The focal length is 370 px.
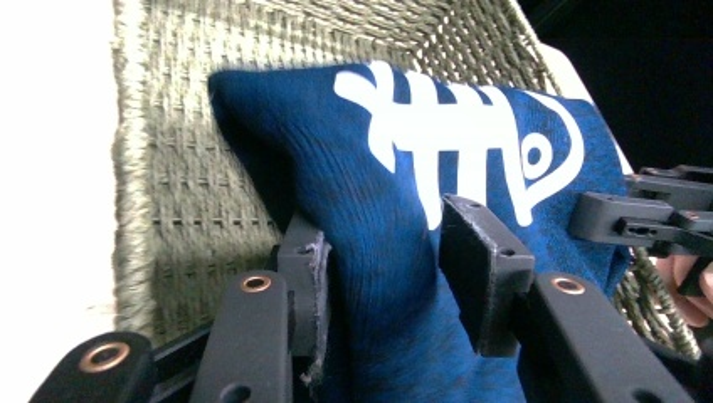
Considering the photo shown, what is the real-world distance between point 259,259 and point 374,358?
0.14 meters

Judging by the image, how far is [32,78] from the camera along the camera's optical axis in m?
0.20

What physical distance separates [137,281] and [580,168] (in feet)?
0.65

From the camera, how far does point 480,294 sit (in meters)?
0.08

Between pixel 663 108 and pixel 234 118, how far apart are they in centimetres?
164.0

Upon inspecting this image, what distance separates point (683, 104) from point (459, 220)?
160.1 centimetres

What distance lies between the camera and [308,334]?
3.04 inches

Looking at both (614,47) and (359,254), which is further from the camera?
(614,47)

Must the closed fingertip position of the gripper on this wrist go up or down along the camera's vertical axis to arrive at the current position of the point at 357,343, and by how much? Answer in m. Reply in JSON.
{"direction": "down", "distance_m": 0.027}

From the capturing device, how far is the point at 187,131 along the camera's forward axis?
22.4 centimetres

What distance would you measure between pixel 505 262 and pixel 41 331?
7.55 inches

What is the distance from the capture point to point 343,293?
0.09m

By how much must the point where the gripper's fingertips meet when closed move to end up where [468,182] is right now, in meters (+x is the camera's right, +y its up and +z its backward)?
(0.037, 0.016, -0.040)

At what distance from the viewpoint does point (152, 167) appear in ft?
0.68

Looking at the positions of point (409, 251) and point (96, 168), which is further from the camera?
point (96, 168)

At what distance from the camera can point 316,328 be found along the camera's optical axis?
3.05 inches

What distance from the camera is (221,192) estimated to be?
0.722 ft

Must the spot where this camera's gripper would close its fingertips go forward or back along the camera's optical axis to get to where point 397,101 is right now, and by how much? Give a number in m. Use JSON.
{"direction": "forward", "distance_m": 0.026}

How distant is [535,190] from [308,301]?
0.467 feet

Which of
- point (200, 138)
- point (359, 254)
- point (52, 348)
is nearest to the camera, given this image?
point (359, 254)

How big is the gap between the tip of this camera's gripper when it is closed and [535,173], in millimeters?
102

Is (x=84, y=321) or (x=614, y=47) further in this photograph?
(x=614, y=47)

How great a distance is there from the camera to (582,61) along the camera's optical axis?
1.48 m

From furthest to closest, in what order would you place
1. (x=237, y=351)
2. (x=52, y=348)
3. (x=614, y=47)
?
(x=614, y=47)
(x=52, y=348)
(x=237, y=351)

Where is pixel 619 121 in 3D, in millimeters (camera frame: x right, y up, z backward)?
(998, 305, -1374)

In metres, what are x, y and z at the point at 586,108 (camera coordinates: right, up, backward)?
(0.121, 0.049, -0.191)

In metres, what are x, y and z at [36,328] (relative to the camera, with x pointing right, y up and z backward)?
(-0.139, -0.055, -0.157)
